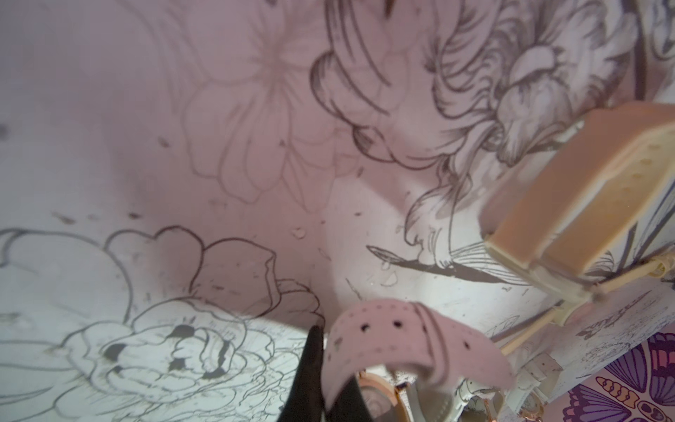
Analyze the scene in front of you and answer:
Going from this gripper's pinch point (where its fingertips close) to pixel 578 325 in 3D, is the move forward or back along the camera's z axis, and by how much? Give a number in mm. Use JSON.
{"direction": "forward", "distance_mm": 135}

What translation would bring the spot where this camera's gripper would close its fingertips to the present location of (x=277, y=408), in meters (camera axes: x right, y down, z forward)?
(-0.026, 0.048, 0.028)

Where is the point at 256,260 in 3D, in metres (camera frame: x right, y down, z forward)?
(-0.021, 0.015, 0.070)

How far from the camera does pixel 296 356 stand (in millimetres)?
103

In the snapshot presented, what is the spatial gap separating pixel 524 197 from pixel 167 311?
0.119 metres

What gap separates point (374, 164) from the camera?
0.065 metres

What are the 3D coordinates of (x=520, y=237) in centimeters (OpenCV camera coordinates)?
(6.4, 1.0, 7.8)

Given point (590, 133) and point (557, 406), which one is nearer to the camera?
point (590, 133)

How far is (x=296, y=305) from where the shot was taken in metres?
0.086

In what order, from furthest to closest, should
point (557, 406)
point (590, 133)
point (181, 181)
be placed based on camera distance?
point (557, 406), point (590, 133), point (181, 181)

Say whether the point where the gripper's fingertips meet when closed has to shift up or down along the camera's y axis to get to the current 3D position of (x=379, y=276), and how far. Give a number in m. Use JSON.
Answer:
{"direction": "up", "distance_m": 0.025}

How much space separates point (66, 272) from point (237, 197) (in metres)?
0.042

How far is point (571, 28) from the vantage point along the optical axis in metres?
0.063

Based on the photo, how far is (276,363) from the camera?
0.102 meters

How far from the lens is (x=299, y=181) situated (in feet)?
0.201

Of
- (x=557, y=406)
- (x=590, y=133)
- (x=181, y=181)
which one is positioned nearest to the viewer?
(x=181, y=181)

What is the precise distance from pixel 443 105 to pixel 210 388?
12.7 cm

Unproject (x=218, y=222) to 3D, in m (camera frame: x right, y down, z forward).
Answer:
(-0.027, 0.004, 0.060)

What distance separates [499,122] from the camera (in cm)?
7.2

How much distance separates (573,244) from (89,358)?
17.4 cm

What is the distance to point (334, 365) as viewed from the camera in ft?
0.234

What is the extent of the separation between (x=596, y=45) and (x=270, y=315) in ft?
0.417

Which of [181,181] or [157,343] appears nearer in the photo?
[181,181]

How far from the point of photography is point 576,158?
0.238 feet

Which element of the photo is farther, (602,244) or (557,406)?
(557,406)

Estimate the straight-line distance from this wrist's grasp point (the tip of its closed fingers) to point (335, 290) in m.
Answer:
0.022

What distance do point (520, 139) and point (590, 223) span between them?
53 millimetres
